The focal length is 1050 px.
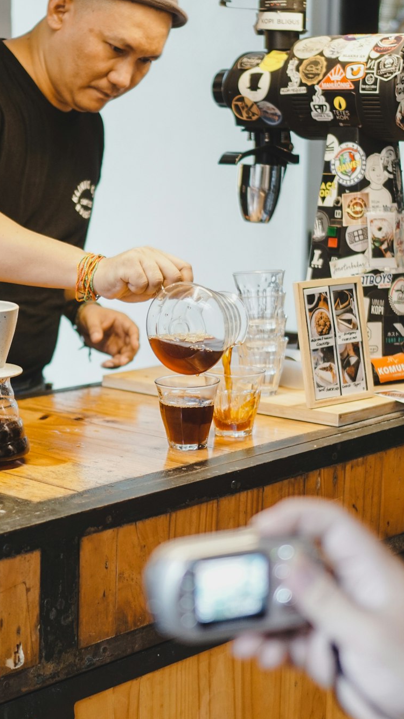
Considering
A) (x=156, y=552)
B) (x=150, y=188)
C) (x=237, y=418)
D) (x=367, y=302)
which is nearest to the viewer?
(x=156, y=552)

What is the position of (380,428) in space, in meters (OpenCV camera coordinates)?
(0.32, 0.12, 1.89)

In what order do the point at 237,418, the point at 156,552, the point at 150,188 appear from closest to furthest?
the point at 156,552 < the point at 237,418 < the point at 150,188

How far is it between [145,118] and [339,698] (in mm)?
3419

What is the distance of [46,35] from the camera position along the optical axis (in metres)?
2.29

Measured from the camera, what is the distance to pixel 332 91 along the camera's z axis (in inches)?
82.7

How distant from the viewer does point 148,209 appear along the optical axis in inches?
159

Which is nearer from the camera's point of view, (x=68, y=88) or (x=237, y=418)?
(x=237, y=418)

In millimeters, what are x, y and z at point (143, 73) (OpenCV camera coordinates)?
(-129, -624, 2327)

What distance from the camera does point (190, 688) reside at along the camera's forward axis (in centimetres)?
160

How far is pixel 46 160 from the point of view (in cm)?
241

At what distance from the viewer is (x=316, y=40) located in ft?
7.12

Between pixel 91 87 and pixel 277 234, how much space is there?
7.46 ft

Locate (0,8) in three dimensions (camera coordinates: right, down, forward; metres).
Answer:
(-0.54, -0.94, 2.85)

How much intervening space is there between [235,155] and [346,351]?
0.55m

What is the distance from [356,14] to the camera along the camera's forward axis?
125 inches

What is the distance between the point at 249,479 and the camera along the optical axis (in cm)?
162

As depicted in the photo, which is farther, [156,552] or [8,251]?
[8,251]

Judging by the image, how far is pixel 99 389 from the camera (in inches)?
87.7

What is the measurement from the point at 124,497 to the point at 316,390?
0.62 metres

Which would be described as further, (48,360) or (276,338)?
(48,360)

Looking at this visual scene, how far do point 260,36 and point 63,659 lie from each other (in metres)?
3.56

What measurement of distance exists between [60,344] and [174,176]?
0.82 metres
